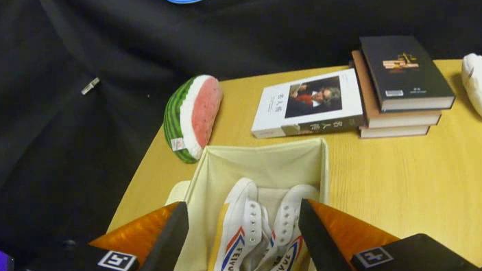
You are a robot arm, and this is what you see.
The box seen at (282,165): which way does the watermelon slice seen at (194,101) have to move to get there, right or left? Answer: right
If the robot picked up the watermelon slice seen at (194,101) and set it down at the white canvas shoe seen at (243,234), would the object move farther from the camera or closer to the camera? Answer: closer
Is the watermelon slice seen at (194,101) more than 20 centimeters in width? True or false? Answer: false
